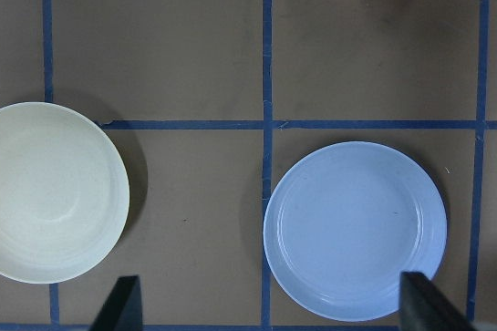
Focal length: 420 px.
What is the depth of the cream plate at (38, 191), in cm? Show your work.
Physical span ≈ 20.0 cm
Edges: (38, 102), (38, 284)
Span in pixels = 284 - 102 = 182 px
Distance = focal length * physical span / span in pixels = 420 * 20.0 / 182 = 46.2 cm
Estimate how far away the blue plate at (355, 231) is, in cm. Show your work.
Physical span ≈ 20.5 cm
Edges: (285, 293), (421, 167)
Span in pixels = sqrt((421 - 285)^2 + (293 - 167)^2) = 185 px
Distance = focal length * physical span / span in pixels = 420 * 20.5 / 185 = 46.5 cm
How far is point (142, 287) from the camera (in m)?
0.494
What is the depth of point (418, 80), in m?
0.477
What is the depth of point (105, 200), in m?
0.479
